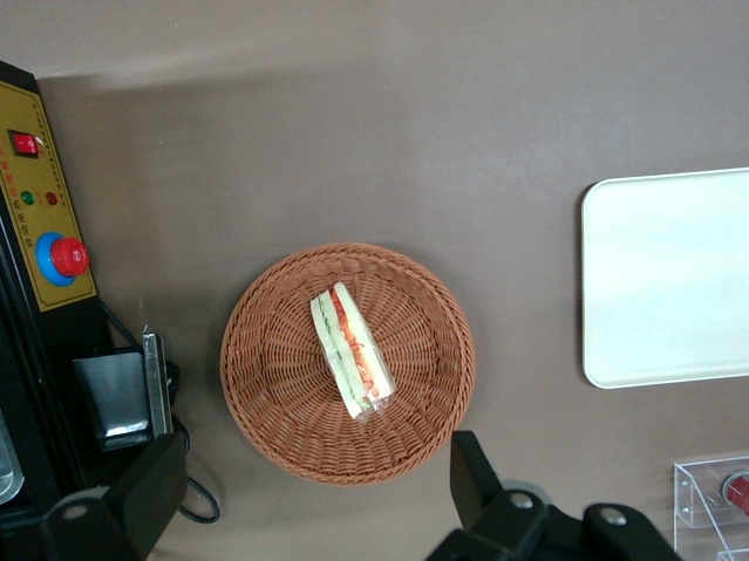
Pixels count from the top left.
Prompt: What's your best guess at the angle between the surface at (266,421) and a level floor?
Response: 56 degrees

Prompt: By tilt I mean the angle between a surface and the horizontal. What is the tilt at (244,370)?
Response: 57 degrees

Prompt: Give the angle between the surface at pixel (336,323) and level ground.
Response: 46 degrees

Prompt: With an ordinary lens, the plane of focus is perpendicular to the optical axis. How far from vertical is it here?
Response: 81 degrees

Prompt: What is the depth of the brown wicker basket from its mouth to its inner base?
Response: 4.5 cm

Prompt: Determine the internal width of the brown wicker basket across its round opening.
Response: 27.6 cm

